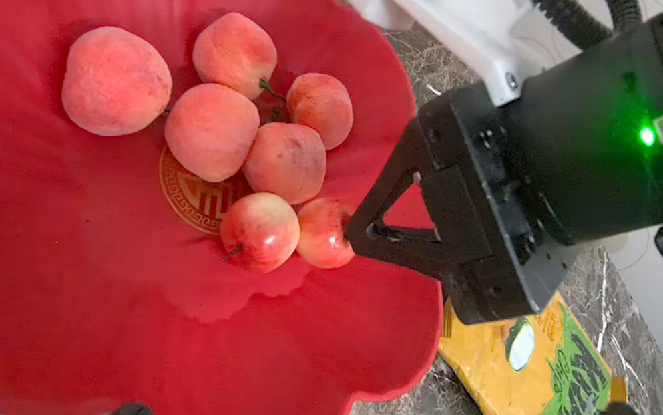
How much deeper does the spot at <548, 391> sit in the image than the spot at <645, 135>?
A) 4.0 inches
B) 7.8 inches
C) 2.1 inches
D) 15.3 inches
B) 7.8 inches
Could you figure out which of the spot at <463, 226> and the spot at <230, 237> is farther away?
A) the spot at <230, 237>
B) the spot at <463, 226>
A) the spot at <230, 237>
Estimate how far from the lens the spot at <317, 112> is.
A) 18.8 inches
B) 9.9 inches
B) 9.9 inches
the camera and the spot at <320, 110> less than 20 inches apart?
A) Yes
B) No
A) Yes
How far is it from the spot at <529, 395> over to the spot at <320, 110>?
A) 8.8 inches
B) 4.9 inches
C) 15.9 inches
A) 8.8 inches
